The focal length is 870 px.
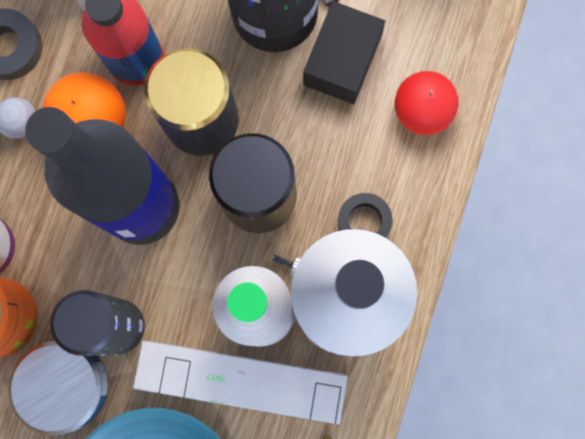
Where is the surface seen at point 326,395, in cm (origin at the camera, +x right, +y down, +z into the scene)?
(3.1, 15.9, 78.6)

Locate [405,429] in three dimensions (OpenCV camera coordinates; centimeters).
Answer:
(21.6, 40.2, 166.2)

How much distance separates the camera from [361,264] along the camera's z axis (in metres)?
0.530

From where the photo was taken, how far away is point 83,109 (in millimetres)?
798

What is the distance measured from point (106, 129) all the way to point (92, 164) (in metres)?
0.044

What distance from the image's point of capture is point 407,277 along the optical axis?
1.950 feet

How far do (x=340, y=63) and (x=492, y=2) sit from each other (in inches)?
7.04

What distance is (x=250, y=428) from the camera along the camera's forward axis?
0.821 meters

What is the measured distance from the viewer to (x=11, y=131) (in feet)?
2.743

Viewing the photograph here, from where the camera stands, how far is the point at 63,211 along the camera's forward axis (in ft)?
2.808

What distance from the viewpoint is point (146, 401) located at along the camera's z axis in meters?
0.827

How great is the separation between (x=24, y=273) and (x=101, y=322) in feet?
0.590

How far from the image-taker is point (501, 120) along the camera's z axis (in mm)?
1747

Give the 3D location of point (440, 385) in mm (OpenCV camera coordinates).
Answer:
(286, 320, 1672)

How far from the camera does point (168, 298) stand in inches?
33.11

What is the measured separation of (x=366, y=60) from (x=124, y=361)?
0.367 m

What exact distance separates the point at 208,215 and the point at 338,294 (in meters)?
0.346

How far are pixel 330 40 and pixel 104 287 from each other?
0.321 metres
